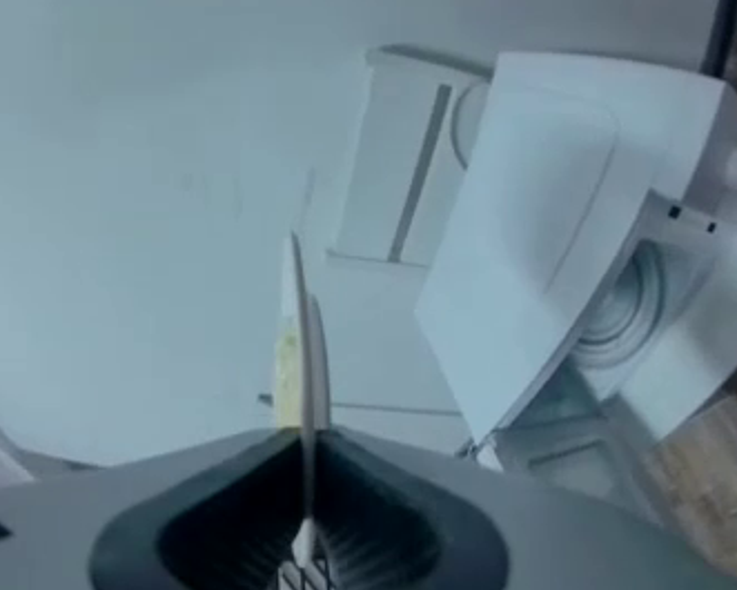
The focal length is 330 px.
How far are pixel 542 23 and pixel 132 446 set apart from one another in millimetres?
1638

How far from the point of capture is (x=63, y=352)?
65.7cm

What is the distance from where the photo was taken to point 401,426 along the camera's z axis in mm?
1141

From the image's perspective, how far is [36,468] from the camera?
1130mm

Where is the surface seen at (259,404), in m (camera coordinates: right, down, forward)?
(-0.306, 0.320, 0.919)

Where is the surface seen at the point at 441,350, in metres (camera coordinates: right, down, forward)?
(0.113, 0.086, 0.521)

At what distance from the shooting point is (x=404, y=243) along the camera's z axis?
1.925 feet

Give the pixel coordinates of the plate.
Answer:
(299,341)

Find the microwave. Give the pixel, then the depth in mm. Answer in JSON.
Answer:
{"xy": [577, 246], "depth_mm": 291}

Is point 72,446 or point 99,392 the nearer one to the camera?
point 99,392

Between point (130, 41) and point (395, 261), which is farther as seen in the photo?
point (395, 261)

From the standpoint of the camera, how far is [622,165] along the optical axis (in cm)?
24.0

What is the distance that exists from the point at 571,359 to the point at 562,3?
56.0 centimetres

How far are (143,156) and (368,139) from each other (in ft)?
1.156

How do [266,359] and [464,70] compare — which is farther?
[266,359]

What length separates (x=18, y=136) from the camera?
0.330 metres

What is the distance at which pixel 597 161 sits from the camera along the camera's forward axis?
0.863 ft

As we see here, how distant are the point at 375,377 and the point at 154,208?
680 mm

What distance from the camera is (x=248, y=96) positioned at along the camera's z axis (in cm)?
40.4
